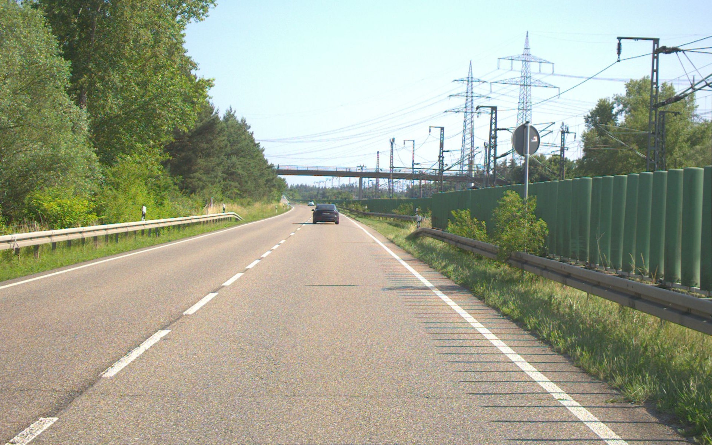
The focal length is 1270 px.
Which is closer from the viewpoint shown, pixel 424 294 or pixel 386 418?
pixel 386 418

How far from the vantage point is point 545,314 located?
53.3 feet

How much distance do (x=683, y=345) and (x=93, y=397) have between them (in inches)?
232

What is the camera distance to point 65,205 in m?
41.3

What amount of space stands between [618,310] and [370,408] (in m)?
7.45

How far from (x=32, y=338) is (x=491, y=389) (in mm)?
5840

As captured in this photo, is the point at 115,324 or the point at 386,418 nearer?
the point at 386,418

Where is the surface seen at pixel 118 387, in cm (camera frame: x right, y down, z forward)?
(-191, 137, 1031)

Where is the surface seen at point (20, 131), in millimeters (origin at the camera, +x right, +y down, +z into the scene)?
(-13087, -3401, 50004)

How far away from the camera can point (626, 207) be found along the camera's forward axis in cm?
1612

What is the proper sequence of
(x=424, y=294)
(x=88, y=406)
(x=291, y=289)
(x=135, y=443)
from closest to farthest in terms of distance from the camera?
(x=135, y=443) → (x=88, y=406) → (x=424, y=294) → (x=291, y=289)

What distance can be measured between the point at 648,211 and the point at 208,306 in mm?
6520

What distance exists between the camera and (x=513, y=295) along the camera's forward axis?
63.1ft

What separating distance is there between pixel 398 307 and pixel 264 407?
9178mm

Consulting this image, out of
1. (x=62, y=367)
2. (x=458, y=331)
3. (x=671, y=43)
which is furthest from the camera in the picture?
(x=671, y=43)

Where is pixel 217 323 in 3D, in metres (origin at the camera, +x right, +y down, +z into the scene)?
(-1.68, 1.29, 15.70)

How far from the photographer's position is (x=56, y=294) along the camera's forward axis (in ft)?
66.0

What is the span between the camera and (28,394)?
396 inches

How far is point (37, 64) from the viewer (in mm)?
48543

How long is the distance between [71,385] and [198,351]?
255cm

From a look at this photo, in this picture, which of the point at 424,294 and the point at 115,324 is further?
the point at 424,294

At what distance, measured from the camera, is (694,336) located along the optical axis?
1290 centimetres

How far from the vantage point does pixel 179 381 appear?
10755 mm
